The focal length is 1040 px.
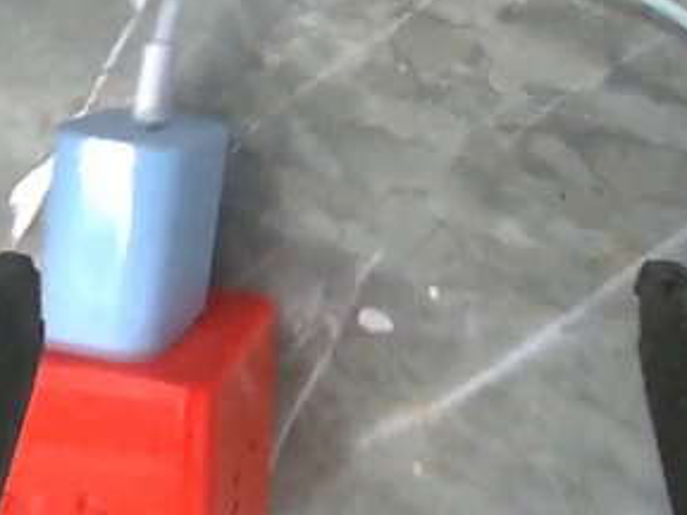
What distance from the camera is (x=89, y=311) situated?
200mm

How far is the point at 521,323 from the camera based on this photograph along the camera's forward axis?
0.242 meters

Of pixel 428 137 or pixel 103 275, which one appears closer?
pixel 103 275

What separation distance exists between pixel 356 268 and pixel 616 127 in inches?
2.66

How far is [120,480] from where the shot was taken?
0.199 metres

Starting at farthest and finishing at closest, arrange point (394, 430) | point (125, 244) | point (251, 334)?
point (394, 430)
point (251, 334)
point (125, 244)

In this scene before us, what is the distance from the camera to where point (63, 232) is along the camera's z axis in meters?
0.199

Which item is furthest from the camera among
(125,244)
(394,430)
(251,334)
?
(394,430)

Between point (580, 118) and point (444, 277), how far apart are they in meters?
0.048

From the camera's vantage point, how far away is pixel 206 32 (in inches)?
9.23

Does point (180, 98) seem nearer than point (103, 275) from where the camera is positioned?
No

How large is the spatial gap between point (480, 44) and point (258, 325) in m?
0.079

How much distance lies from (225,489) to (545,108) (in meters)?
0.105

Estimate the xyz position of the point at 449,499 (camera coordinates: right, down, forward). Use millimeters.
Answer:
(26, 58, 256)

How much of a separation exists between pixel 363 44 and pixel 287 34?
0.058 feet

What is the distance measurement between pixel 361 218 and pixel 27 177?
8.1 centimetres

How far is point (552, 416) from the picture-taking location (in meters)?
0.247

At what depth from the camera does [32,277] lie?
0.148m

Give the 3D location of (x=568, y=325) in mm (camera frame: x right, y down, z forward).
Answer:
(52, 15, 240)

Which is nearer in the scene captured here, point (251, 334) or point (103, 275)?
point (103, 275)

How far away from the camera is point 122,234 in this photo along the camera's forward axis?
19.7cm

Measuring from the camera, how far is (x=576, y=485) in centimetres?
25.0

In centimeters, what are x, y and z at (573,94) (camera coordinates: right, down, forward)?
(5.1, -3.6, 22.6)
